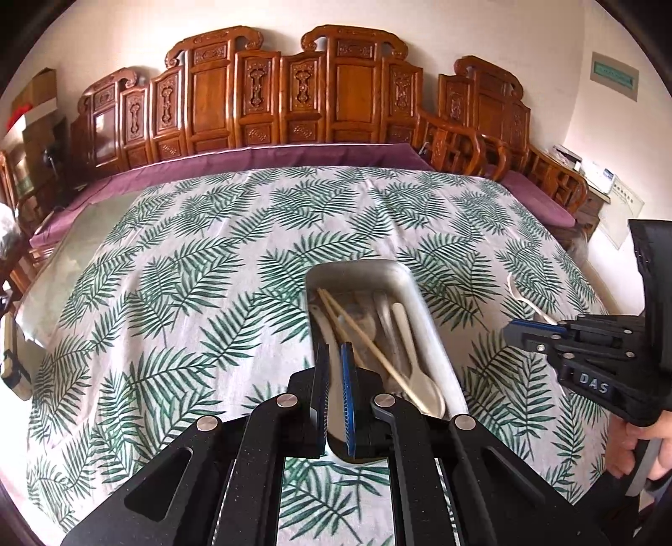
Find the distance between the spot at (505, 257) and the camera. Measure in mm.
418
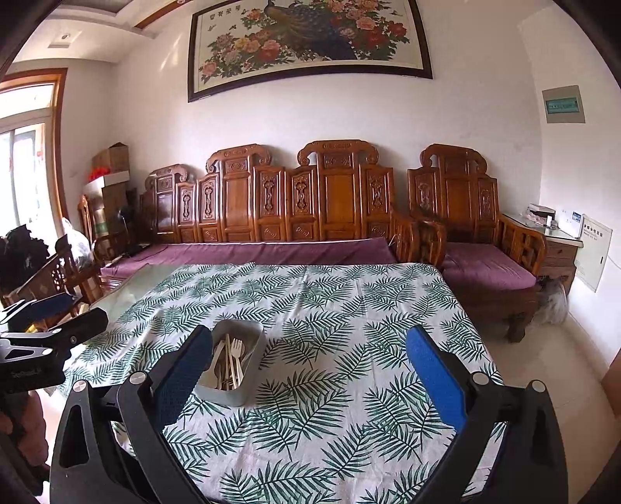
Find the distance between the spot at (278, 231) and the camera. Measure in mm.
1595
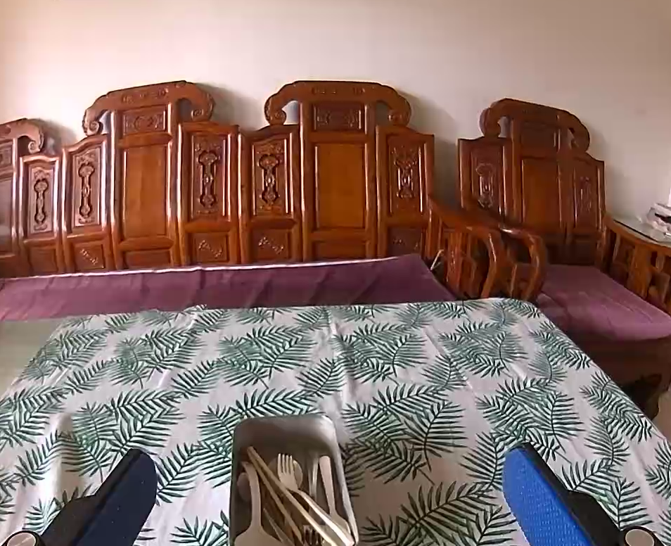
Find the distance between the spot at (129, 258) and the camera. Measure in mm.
1492
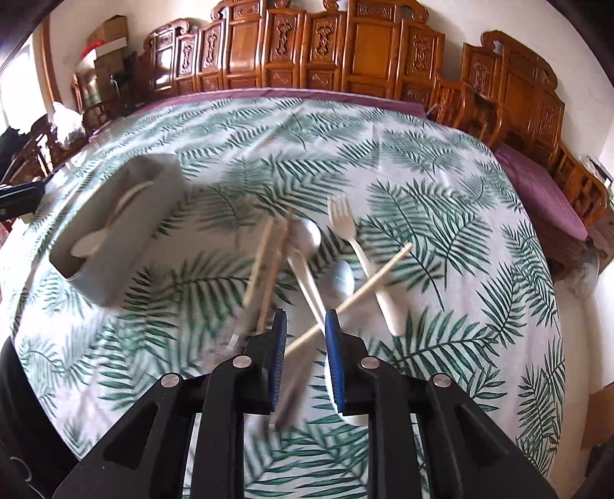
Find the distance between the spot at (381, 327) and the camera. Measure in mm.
182
